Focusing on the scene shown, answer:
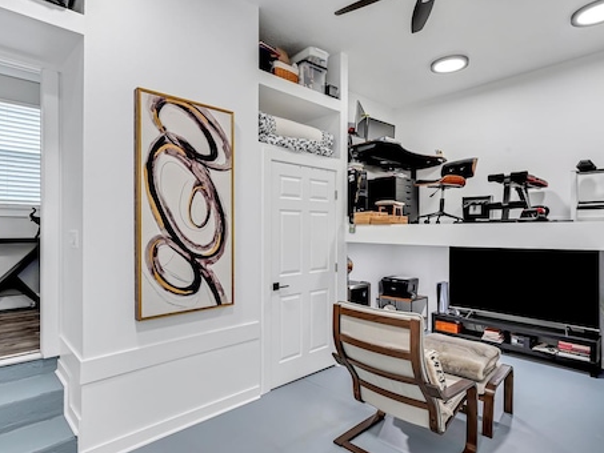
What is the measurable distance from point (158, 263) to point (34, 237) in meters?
2.56

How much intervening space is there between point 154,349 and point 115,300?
43 centimetres

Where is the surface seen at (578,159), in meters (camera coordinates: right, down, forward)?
(2.87, -0.71, 4.08)

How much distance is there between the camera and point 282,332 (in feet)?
10.3

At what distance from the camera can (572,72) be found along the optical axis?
410 cm

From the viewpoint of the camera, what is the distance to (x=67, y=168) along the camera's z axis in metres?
2.27

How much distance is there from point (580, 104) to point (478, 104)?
101cm

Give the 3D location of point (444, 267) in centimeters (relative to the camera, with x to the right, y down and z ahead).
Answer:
(182, 53, 487)

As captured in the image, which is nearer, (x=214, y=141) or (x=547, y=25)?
(x=214, y=141)

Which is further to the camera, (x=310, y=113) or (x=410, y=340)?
(x=310, y=113)

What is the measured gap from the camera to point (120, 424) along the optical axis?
2102 millimetres

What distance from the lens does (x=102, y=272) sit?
6.72 feet

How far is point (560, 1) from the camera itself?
120 inches

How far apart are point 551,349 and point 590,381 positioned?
414 millimetres

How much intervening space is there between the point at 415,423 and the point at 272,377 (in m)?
1.31

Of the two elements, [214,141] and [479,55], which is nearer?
[214,141]

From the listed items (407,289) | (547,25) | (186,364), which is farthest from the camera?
(407,289)

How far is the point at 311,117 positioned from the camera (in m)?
3.83

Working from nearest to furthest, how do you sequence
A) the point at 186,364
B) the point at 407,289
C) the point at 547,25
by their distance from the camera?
the point at 186,364 < the point at 547,25 < the point at 407,289

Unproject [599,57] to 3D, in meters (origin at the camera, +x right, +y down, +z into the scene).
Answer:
(2.97, -1.71, 3.95)

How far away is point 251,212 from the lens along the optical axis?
9.34 feet

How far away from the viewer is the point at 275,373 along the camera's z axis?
121 inches

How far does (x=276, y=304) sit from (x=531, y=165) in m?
3.37
